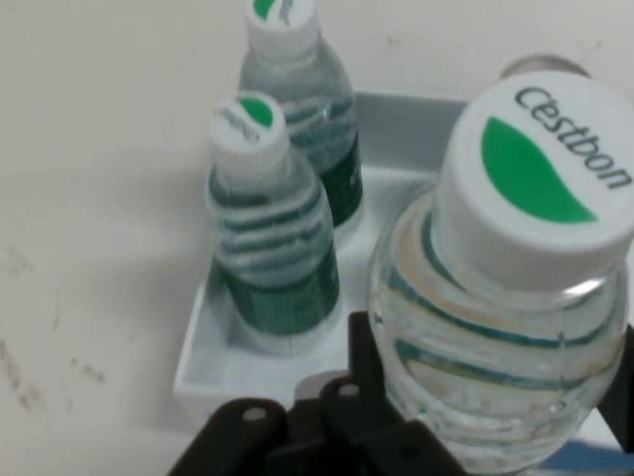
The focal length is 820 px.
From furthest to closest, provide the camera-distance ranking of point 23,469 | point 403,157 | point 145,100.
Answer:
point 145,100 > point 403,157 > point 23,469

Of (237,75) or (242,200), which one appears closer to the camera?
(242,200)

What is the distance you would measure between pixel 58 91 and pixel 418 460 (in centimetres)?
54.3

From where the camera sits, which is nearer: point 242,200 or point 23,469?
point 242,200

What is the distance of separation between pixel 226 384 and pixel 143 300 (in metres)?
0.078

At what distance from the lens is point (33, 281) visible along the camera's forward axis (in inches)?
20.47

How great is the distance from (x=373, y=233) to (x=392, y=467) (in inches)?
16.04

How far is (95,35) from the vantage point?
62.3cm

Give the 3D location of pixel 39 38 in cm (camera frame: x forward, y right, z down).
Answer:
(62.5, -20.5, -14.8)

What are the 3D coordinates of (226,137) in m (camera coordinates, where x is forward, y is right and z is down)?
(0.324, -0.036, -0.040)

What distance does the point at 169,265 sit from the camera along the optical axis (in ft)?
1.702

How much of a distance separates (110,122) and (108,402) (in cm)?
20.6

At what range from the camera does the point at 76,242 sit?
0.532 m

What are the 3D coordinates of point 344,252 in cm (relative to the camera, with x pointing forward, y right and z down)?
(50.5, 1.7, 0.9)

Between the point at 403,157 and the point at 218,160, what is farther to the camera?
the point at 403,157

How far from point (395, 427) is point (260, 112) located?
226 mm

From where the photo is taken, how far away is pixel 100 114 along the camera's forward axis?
585mm

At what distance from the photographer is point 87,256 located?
527 mm

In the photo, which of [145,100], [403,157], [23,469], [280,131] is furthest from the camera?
[145,100]

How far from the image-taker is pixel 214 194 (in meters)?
0.355

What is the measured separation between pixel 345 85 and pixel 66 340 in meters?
0.233

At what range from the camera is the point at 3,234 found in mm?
539

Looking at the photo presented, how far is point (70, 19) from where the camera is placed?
0.632 m
